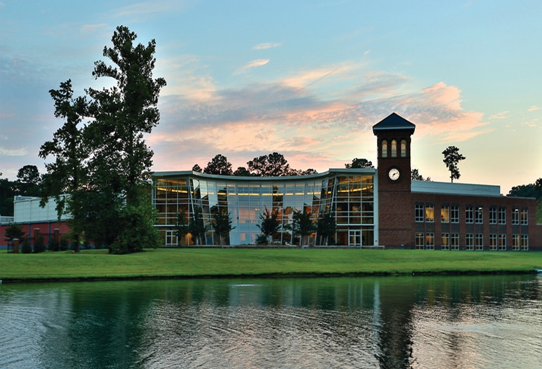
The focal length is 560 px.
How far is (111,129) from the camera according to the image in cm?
5412

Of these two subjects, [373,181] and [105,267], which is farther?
[373,181]

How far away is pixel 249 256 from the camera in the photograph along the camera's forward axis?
2037 inches

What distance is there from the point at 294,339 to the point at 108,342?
544 cm

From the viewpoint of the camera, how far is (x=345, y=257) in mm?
53281

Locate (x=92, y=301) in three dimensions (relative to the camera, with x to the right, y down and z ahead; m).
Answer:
(-8.21, 5.37, 25.83)

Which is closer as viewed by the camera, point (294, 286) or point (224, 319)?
point (224, 319)

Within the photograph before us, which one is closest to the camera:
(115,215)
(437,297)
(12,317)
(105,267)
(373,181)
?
(12,317)

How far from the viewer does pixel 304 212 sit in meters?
77.2

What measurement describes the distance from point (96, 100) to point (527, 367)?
50426 mm

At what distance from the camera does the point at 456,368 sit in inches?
525

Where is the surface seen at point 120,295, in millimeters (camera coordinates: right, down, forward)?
(-7510, 5575, 28078)

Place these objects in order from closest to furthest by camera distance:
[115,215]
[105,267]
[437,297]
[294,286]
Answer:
[437,297]
[294,286]
[105,267]
[115,215]

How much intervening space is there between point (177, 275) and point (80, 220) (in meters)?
18.1

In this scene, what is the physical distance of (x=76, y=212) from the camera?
54.3 metres

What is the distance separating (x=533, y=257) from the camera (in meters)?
62.0

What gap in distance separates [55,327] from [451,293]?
2101 cm

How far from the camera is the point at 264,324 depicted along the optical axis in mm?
19578

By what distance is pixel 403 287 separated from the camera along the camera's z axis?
33.8m

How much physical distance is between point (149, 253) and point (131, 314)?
100ft

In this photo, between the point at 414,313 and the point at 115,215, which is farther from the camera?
the point at 115,215

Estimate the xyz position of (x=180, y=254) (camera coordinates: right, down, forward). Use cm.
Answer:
(-801, 622, 4956)

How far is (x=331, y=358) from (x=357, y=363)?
771 mm
